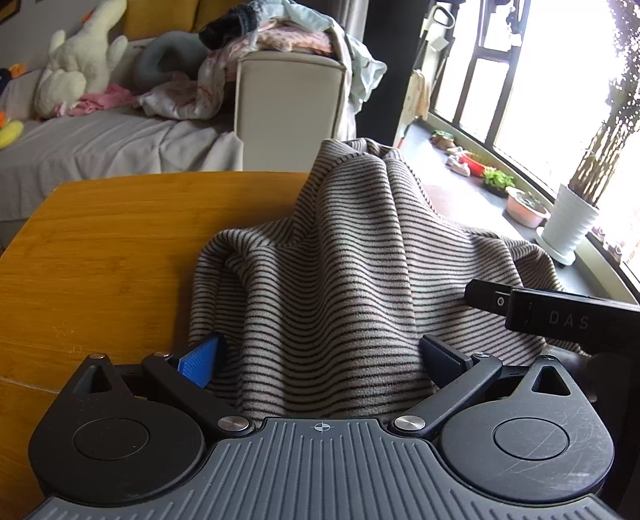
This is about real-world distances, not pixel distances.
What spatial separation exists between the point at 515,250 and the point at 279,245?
210 millimetres

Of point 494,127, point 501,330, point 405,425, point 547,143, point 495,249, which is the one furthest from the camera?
point 494,127

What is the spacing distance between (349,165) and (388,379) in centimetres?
13.5

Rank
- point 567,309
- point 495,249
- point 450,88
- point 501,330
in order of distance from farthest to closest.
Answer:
point 450,88
point 495,249
point 501,330
point 567,309

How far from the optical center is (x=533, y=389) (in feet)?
0.217

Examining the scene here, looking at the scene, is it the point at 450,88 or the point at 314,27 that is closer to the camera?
the point at 314,27

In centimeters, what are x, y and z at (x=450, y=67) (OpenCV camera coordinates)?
(165.9, -249.2, 293.8)

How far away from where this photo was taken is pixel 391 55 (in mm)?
953

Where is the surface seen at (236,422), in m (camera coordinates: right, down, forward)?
(-0.020, 0.038, 0.062)

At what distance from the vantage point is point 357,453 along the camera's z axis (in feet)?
0.169

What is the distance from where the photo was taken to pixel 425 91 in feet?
4.391

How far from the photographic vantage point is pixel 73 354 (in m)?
0.128

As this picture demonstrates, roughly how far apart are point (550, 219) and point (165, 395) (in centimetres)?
195.1

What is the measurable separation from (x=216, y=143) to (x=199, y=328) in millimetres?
592

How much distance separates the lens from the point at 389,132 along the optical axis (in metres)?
1.210

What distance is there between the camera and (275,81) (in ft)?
1.850

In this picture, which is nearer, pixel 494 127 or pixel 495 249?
pixel 495 249

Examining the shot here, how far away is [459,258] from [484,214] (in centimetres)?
19.5

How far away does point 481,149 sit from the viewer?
244.2 centimetres

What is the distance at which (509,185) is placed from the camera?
1.951m

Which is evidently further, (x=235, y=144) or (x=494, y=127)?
(x=494, y=127)

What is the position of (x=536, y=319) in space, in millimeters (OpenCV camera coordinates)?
(97, 25, 107)

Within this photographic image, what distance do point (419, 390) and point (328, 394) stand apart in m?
0.040
